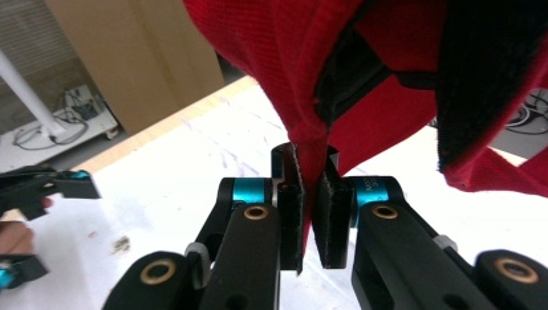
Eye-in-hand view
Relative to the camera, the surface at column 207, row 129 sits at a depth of 49cm.
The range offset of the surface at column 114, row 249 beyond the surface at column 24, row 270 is 12cm.
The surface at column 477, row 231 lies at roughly 27cm from the camera.
